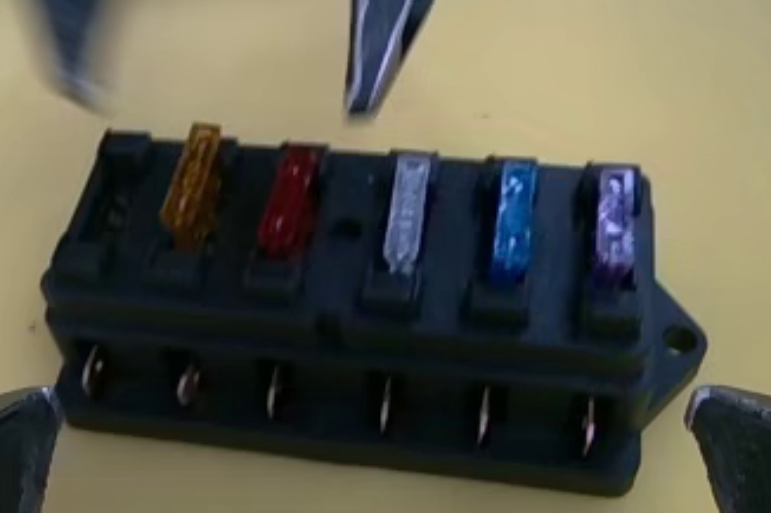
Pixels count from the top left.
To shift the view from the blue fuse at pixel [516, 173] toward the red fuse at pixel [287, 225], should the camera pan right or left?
left
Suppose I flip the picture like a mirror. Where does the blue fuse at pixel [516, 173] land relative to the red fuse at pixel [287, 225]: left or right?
left
